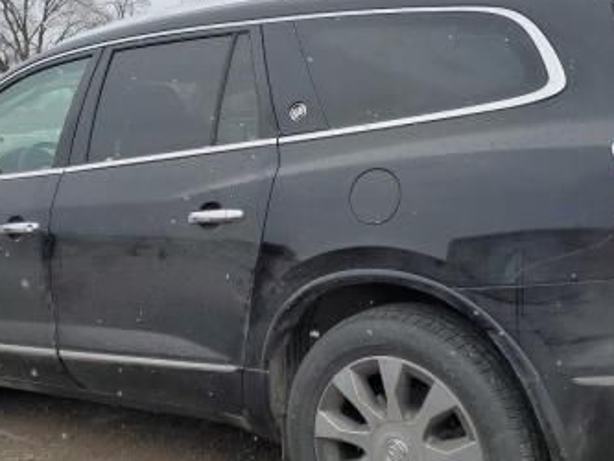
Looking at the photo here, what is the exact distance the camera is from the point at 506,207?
2.28 metres

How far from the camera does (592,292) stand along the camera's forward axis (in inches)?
86.7

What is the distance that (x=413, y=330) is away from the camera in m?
2.44

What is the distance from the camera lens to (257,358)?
279 cm

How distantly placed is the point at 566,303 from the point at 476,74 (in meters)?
0.71

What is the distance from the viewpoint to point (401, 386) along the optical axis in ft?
8.15

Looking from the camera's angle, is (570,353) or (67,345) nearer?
(570,353)

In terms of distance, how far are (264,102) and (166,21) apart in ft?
2.11

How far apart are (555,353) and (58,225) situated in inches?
74.5

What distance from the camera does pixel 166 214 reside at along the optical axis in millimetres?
2937

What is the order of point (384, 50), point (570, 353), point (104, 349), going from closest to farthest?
point (570, 353) → point (384, 50) → point (104, 349)

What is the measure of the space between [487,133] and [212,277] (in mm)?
1019

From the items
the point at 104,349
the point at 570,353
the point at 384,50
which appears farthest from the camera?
the point at 104,349

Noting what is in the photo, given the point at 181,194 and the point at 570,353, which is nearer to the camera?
the point at 570,353

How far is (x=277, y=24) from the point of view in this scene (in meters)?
2.89

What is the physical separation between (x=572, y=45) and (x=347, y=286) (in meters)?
0.95

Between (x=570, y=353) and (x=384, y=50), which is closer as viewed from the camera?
(x=570, y=353)

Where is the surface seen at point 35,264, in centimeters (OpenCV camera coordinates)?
(-104, 13, 332)

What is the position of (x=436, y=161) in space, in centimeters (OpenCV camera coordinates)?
(36, -20, 242)

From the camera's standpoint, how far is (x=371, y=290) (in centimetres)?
261

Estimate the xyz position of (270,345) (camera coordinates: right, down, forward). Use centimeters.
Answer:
(-12, 36, 276)

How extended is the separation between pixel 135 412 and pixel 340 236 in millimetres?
2056

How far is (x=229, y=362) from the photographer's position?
9.35ft
